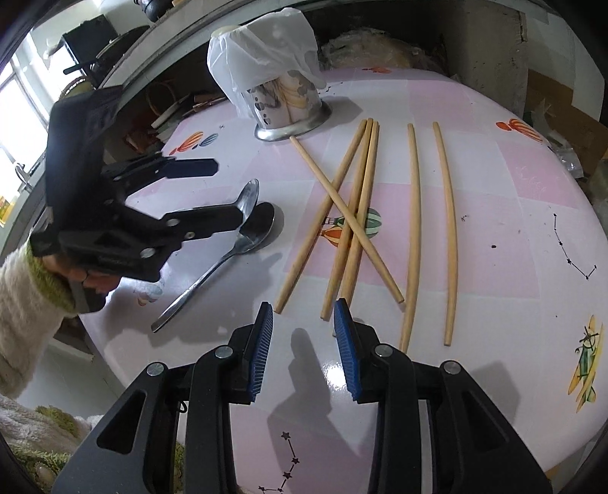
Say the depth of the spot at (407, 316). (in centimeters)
13 cm
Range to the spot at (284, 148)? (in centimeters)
27 cm
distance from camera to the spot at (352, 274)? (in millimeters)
153 mm
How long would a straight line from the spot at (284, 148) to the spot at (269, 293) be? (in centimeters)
19 cm
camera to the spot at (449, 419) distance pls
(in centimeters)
4 cm
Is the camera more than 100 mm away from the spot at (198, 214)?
Yes
